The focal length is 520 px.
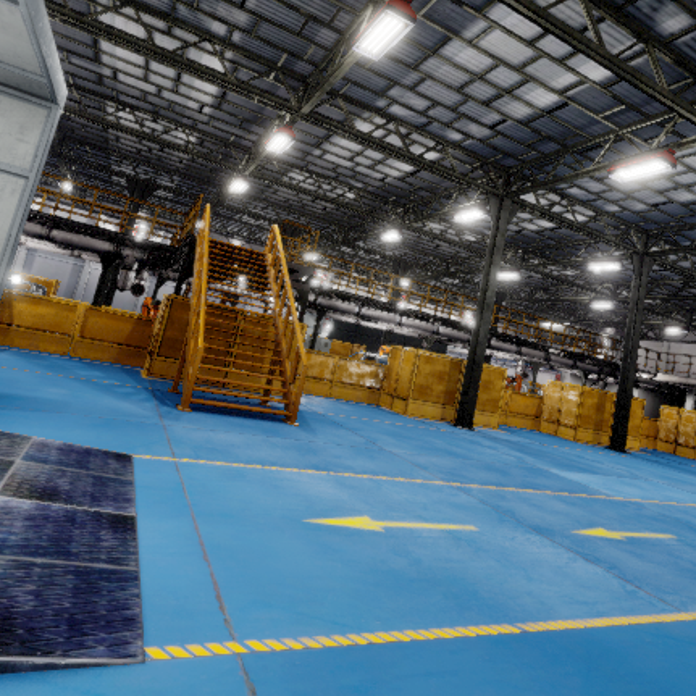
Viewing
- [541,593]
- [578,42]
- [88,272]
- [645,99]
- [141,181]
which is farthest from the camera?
[88,272]

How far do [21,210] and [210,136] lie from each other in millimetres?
15065

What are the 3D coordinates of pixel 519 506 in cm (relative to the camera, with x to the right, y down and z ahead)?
(251, 224, 759)

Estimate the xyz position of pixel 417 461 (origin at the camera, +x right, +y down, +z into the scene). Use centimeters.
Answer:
(132, 199, 964)

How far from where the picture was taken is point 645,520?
26.9ft

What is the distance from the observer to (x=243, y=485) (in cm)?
613

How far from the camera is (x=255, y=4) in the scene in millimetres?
11517

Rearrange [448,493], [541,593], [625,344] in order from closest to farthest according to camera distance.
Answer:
1. [541,593]
2. [448,493]
3. [625,344]

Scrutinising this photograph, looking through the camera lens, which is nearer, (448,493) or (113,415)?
(448,493)

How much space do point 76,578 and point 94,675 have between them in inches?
34.2

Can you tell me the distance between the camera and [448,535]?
223 inches

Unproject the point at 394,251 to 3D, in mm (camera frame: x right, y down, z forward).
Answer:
(3403, -6911, 35429)

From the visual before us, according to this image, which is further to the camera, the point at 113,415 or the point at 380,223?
the point at 380,223

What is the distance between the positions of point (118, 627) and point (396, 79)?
13741 mm

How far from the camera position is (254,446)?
826 cm

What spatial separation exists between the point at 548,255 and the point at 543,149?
1352cm

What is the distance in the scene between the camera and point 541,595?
178 inches

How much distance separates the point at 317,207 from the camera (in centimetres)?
2848

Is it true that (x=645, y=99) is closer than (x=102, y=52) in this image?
Yes

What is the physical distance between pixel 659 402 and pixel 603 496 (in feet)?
106

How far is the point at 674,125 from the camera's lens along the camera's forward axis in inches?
450

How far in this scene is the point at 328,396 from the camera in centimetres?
1870

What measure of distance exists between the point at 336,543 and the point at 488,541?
6.00ft
